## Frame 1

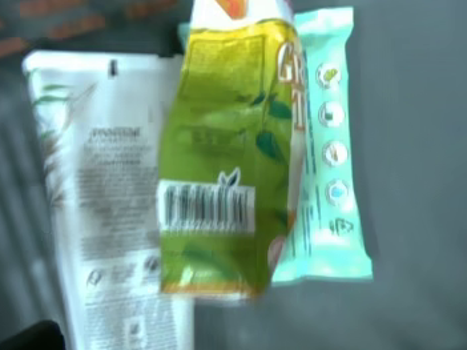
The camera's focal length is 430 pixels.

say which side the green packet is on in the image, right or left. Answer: Right
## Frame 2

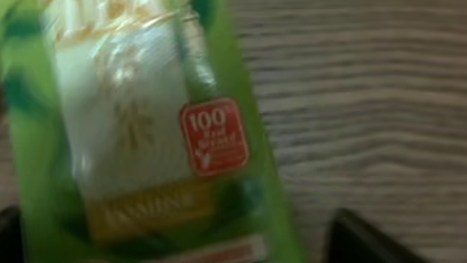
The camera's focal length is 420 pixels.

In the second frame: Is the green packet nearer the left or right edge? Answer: Left
